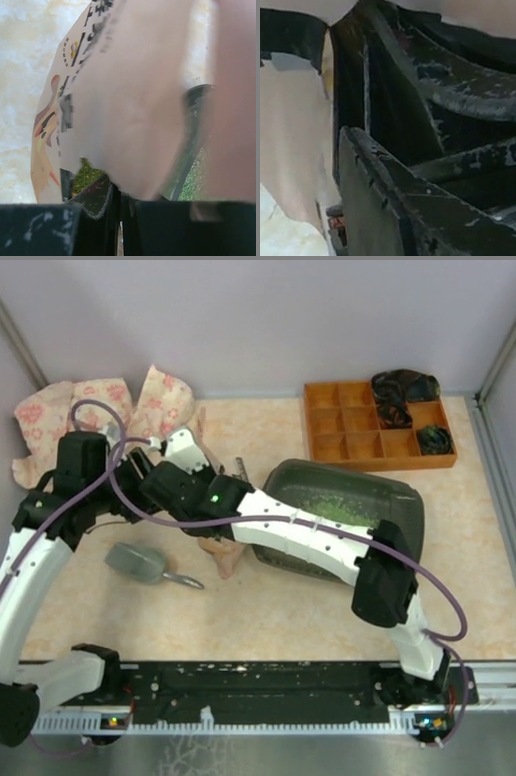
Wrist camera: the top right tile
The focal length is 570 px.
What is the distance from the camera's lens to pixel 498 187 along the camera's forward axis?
0.435 feet

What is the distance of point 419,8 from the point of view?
17.5 cm

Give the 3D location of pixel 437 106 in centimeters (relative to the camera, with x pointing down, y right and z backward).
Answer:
(-0.6, 1.1, -14.8)

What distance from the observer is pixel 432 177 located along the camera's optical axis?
142 mm

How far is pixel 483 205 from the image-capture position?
13.5 cm

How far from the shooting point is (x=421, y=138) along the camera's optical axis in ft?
0.533

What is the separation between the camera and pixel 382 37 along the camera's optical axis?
0.170 m

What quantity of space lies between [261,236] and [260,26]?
0.342 m

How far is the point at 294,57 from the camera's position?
202 millimetres

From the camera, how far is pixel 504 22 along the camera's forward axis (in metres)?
0.168

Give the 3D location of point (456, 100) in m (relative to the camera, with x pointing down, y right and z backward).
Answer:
(-0.007, 0.015, -0.142)

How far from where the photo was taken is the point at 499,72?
0.155 meters

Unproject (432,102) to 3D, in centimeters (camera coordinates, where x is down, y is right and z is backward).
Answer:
(-0.7, 1.0, -14.9)

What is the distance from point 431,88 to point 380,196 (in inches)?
1.95
